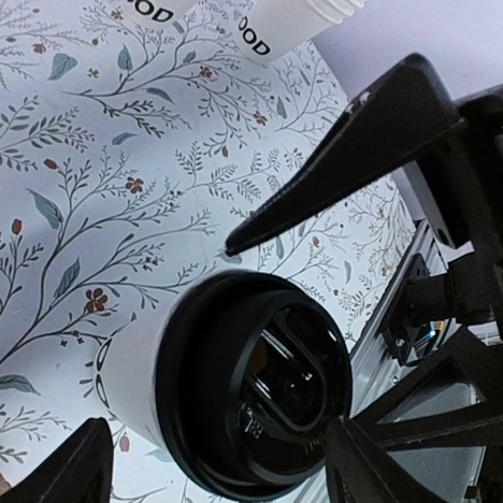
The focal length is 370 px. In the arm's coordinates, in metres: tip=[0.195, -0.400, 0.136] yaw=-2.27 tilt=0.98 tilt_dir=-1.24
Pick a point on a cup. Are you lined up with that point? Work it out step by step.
Cup: pixel (248, 399)
Going straight down, the gripper lands at: (203, 434)
Error right in the picture ≈ 0.014 m
Error up in the picture ≈ 0.011 m
Picture right, in the arm's axes = (cos(yaw), sin(yaw)) = (cos(-2.27), sin(-2.27)) = (-0.644, -0.765)
Picture up, in the arm's axes = (-sin(yaw), cos(yaw)) = (0.765, -0.644)
Move = error right · picture right + error up · picture up = 0.014 · (-0.644, -0.765) + 0.011 · (0.765, -0.644) = (-0.001, -0.018) m
New position = tip + move = (0.195, -0.400) + (-0.001, -0.018) = (0.194, -0.418) m
Distance to move = √((-0.001)² + (-0.018)²) = 0.018 m
Lined up (within 0.02 m)? 0.018 < 0.02, so yes
